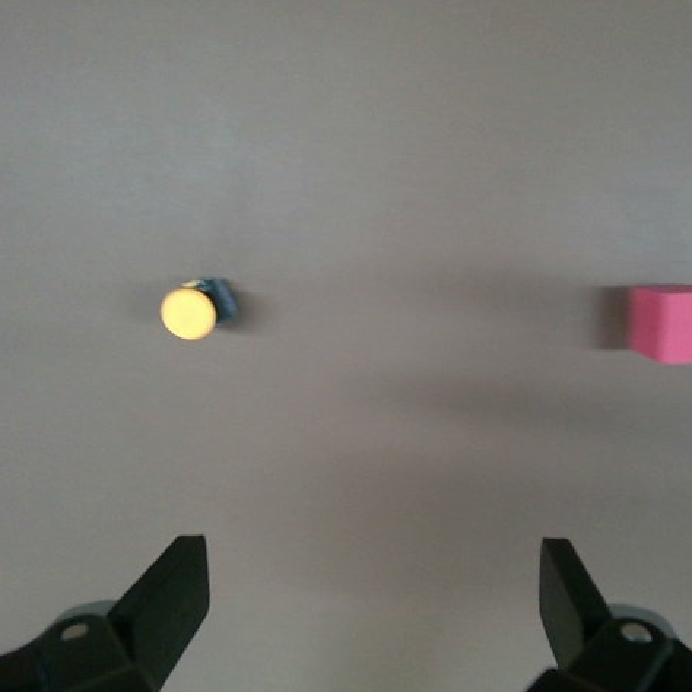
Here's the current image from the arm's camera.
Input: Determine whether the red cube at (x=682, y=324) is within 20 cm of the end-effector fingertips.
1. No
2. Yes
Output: 1
